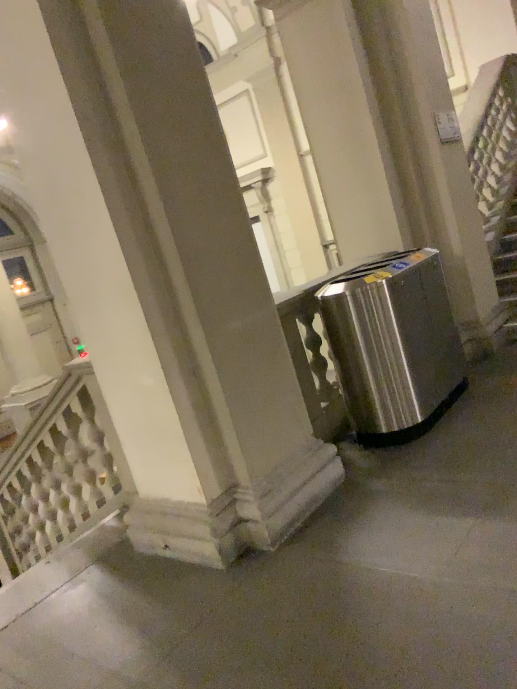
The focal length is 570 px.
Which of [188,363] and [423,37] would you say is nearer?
[188,363]

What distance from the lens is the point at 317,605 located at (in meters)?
2.19

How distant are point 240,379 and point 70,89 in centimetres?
151

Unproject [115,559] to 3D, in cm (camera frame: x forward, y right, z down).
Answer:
(304, -75, 118)

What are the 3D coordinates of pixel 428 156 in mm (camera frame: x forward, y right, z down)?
(4535, 1351, -1429)

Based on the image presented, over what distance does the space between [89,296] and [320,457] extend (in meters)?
1.47

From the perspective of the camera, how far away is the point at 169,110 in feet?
8.65

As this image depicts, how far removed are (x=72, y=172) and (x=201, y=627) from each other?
2.00 meters

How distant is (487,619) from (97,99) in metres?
2.52

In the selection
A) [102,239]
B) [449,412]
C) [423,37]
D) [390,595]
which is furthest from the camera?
[423,37]

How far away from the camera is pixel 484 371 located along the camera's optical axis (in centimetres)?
422

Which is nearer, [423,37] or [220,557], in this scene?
[220,557]

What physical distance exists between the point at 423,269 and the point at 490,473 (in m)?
1.41

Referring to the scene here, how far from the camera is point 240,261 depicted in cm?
289

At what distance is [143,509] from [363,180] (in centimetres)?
300

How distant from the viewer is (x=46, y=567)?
10.2 ft

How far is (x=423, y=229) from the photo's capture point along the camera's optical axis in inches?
182

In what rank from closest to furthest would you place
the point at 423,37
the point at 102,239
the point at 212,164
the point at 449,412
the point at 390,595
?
the point at 390,595
the point at 102,239
the point at 212,164
the point at 449,412
the point at 423,37

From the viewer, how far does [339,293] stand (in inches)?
130

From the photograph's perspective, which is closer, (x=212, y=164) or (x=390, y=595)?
(x=390, y=595)

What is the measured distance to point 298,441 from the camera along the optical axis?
3078mm

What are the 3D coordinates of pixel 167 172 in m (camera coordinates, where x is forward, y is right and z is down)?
(2.59, -0.41, -0.74)

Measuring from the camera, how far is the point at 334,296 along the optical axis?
331 cm
